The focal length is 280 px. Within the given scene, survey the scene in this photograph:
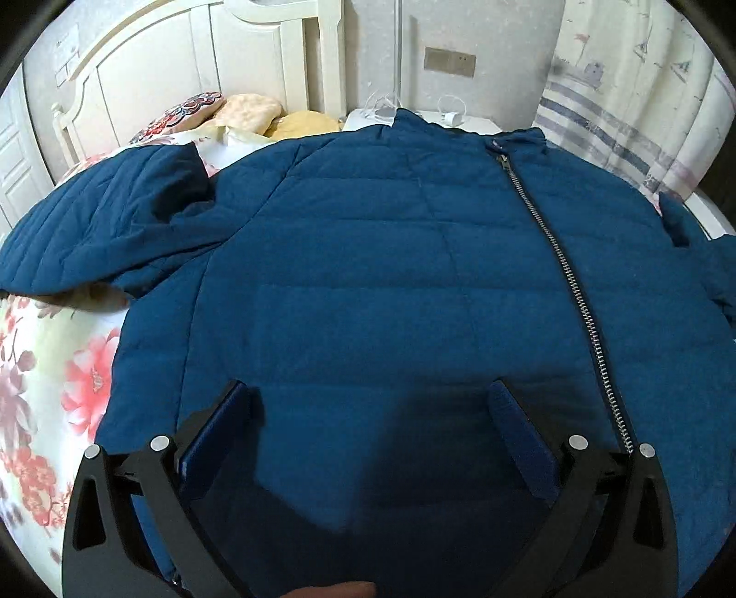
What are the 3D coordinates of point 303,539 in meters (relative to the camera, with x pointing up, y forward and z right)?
(-0.081, 0.071, -0.022)

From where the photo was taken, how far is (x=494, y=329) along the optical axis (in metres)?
0.12

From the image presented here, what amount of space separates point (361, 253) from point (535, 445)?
4.74 inches

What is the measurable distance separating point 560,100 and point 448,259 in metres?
0.81

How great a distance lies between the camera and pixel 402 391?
10.6 cm

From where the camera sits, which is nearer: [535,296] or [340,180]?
[535,296]

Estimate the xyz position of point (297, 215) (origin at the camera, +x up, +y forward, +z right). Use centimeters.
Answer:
(5.6, 17.0, -4.5)

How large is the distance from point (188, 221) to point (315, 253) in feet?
0.32

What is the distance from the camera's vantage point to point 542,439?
6.6cm

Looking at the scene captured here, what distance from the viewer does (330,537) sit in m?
0.07

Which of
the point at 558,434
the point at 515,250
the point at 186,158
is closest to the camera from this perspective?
the point at 558,434

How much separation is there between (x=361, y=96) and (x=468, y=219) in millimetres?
922

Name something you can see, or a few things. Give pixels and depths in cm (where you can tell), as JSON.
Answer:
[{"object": "zipper", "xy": [569, 274], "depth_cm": 14.2}, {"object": "headboard", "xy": [193, 60]}, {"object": "blue jacket", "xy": [391, 276], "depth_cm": 14.0}]

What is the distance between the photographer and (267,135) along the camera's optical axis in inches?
27.49

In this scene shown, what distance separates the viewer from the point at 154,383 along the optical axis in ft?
0.34

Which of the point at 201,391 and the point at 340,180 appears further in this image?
the point at 340,180

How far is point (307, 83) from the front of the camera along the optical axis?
0.74 m

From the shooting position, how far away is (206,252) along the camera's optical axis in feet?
0.50
